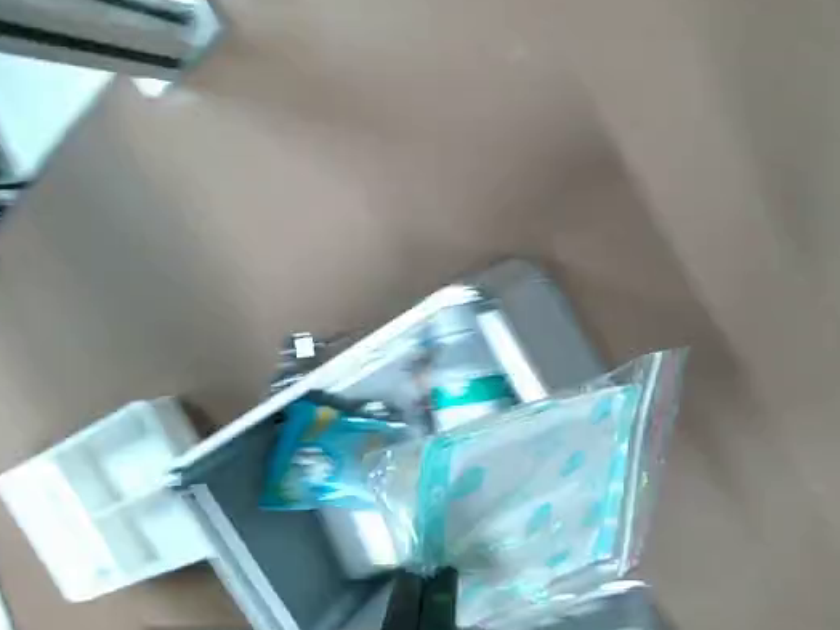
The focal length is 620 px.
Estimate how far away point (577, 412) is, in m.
0.16
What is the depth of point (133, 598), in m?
0.64
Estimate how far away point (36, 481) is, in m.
0.58
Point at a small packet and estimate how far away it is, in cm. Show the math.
Pixel: (315, 470)
Endpoints: (324, 505), (347, 415)
Size in pixels = sqrt((347 - 324)^2 + (505 - 415)^2) = 93 px
True size ≈ 6.6 cm
Distance = focal length * true size / size in pixels = 620 * 6.6 / 93 = 44.0 cm
